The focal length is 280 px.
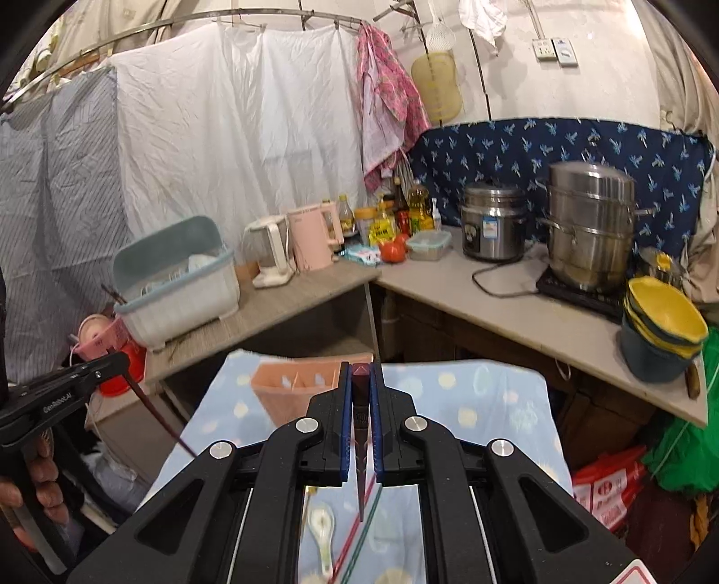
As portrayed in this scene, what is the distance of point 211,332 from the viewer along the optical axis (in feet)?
2.391

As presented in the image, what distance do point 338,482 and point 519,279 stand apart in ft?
2.928

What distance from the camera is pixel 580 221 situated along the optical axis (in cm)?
49.6

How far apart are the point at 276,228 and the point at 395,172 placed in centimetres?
74.5

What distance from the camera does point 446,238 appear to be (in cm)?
100.6

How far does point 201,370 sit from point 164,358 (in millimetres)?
134

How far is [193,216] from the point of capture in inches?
28.86

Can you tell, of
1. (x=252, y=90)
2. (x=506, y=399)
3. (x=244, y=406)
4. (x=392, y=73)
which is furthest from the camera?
(x=392, y=73)

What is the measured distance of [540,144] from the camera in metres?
0.762

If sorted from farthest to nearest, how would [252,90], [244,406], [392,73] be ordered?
[392,73], [252,90], [244,406]

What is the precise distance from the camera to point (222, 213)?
913 millimetres

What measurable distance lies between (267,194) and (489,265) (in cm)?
87.6

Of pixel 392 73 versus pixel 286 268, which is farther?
pixel 392 73

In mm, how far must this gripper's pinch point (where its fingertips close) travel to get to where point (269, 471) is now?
80

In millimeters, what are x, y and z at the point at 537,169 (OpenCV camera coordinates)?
(681, -515, 830)

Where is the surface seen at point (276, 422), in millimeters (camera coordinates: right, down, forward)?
(-144, 204, 427)

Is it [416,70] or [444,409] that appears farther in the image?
[416,70]

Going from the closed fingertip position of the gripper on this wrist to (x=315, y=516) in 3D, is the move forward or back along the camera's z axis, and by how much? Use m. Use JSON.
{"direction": "forward", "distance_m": 0.178}

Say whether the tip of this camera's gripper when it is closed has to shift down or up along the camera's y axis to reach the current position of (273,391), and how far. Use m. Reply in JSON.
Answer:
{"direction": "down", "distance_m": 0.092}

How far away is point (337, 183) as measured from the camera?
118.2 centimetres

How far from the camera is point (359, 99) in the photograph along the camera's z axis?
3.574 ft

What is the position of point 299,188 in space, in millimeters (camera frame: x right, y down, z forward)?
(-261, -485, 1093)

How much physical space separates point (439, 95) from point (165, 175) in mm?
1279

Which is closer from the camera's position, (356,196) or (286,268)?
(286,268)

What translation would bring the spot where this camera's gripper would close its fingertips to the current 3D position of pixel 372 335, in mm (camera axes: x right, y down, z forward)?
(42, 92, 949)

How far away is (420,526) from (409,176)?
1.433 meters

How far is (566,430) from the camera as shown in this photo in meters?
0.638
